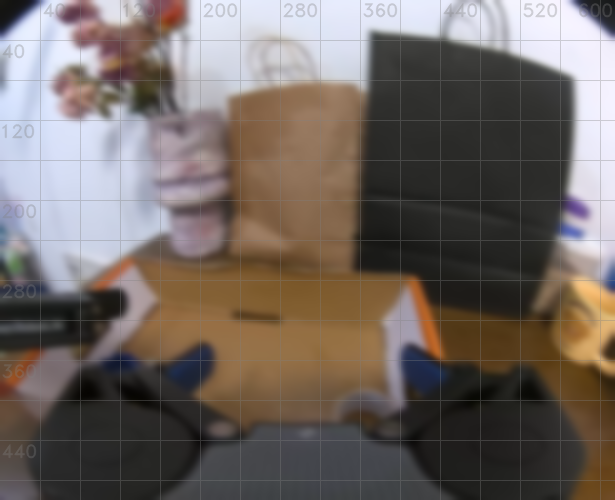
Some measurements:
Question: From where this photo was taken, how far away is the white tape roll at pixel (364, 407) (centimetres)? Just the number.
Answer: 22.0

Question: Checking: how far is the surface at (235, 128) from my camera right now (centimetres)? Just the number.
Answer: 40.0

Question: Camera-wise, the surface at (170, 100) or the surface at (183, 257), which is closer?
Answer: surface at (170, 100)

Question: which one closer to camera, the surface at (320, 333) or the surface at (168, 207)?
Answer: surface at (320, 333)

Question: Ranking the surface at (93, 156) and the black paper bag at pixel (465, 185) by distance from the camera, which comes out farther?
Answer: surface at (93, 156)

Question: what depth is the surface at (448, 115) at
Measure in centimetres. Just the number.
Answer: 24.7

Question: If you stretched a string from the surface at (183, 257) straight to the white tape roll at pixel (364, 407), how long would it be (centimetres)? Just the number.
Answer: 39.3

